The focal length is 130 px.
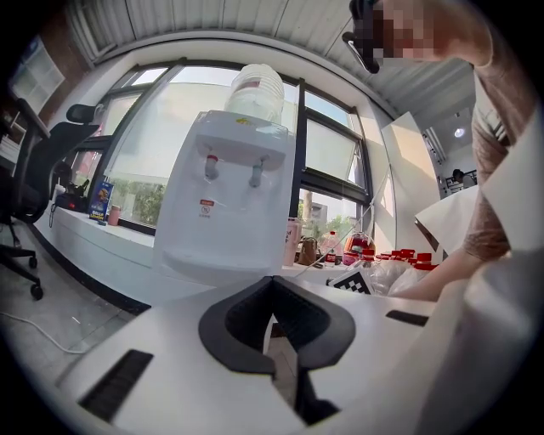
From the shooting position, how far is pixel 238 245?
282 mm

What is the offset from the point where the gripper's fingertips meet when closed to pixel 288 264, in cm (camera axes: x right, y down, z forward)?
(8.7, 21.6, 56.0)

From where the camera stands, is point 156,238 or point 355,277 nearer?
point 355,277

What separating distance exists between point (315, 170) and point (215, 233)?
0.998 meters

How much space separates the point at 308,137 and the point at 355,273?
1326 millimetres

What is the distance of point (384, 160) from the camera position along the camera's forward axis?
3.392 feet

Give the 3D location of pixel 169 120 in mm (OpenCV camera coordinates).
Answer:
(-922, -867, 822)

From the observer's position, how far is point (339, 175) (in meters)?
1.217

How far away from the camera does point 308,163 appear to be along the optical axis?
1103 millimetres

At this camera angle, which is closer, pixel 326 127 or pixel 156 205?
pixel 156 205

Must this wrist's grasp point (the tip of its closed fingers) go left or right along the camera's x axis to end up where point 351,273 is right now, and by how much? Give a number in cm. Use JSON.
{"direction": "right", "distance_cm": 13.0}

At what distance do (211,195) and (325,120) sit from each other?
157.1 centimetres

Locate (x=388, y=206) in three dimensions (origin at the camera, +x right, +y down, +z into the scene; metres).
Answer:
(1.118, -0.080, 0.968)

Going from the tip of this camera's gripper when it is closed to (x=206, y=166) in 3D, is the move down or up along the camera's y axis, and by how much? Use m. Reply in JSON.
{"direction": "up", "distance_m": 0.163}

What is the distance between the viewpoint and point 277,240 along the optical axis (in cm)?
29.5

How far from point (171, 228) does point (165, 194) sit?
79 mm

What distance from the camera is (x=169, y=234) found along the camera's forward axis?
0.766 feet

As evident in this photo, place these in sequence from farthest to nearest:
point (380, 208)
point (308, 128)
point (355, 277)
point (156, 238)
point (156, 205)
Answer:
point (308, 128)
point (380, 208)
point (156, 205)
point (156, 238)
point (355, 277)

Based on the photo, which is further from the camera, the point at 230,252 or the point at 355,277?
the point at 230,252

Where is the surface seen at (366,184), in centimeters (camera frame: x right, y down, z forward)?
(104.5, -33.5, 119.6)

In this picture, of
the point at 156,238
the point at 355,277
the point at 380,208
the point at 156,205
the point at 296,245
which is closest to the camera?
the point at 355,277

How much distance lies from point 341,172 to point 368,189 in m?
0.355

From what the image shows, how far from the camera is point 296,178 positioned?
37.21 inches

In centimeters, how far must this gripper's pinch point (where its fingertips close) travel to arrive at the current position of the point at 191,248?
23.0

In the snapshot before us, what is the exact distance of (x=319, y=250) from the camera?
2.986 feet

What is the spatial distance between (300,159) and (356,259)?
0.881 meters

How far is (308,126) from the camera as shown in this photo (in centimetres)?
117.4
